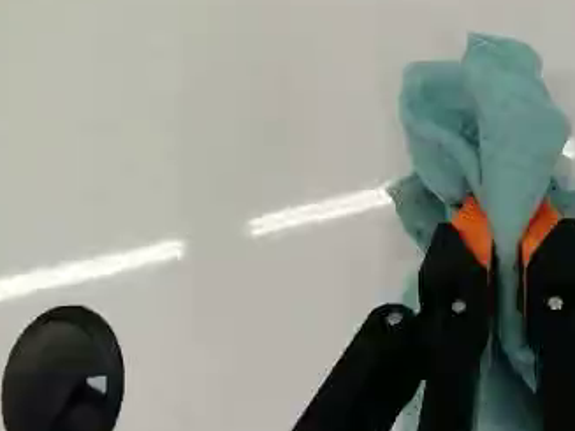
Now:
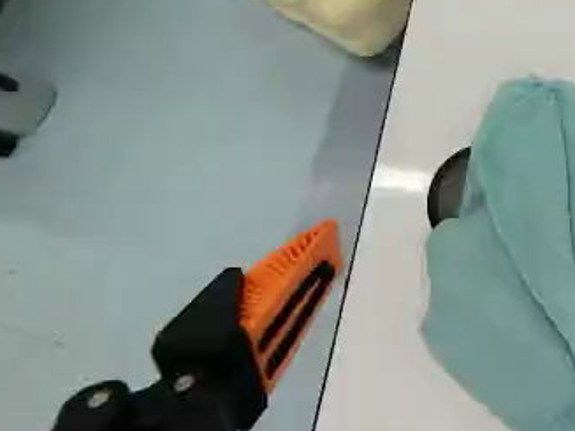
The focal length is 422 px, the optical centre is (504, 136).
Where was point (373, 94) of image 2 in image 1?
hidden
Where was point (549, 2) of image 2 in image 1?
[91, 83]
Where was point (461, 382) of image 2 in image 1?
out of view
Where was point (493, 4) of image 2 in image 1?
[26, 109]
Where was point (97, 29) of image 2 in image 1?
out of view
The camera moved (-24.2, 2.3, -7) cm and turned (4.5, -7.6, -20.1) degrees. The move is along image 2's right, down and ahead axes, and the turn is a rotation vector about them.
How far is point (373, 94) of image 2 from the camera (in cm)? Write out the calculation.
Match in image 1: hidden, so can't triangulate
Depth by eye ≈ 127.3 cm
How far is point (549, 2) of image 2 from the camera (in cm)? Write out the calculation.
Match in image 1: (91, 83)
Lens distortion: too large to triangulate
Depth by eye ≈ 37.0 cm
